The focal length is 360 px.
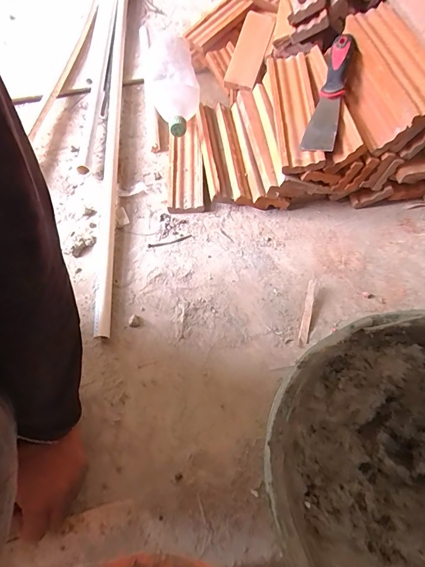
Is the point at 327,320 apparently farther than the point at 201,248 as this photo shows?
No

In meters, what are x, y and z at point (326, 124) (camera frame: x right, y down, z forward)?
(0.164, -0.228, 0.510)

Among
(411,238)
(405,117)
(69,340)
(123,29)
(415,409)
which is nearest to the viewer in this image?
(415,409)

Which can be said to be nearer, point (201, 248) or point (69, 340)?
point (69, 340)

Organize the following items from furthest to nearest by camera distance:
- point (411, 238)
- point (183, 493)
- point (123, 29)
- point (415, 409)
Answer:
point (123, 29)
point (411, 238)
point (183, 493)
point (415, 409)

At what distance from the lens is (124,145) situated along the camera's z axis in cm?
69.8

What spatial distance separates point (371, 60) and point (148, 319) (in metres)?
0.487

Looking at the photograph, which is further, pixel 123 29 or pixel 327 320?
pixel 123 29

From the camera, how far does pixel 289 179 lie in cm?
52.5

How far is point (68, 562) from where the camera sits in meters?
0.393

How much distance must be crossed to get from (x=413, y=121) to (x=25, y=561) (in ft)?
2.310

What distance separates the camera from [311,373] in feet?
1.025

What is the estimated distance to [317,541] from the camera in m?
0.277

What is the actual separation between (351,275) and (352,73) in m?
0.294

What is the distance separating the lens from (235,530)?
1.326 feet

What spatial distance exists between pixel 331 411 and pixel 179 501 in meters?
0.227

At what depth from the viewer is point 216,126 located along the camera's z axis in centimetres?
64.8

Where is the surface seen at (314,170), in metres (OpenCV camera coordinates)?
(0.147, -0.162, 0.513)

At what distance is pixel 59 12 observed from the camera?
972 mm

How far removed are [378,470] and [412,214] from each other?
42.9 cm

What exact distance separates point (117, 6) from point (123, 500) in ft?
3.355

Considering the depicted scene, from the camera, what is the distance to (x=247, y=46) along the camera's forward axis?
2.223ft

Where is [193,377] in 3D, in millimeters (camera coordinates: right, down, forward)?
(-26, 127, 482)
